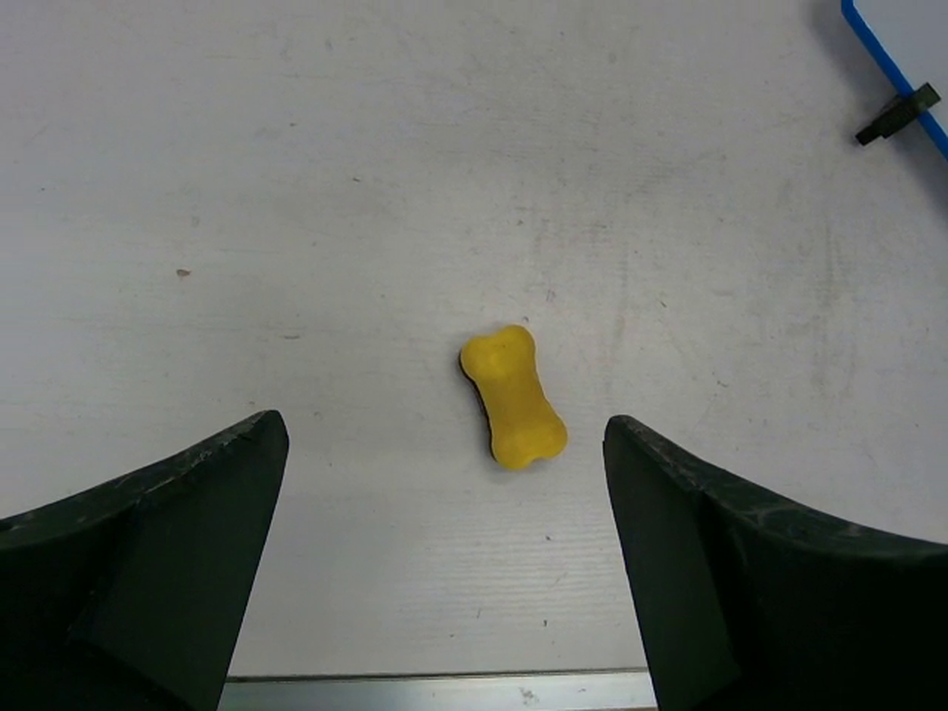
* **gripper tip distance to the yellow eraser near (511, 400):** 15 cm
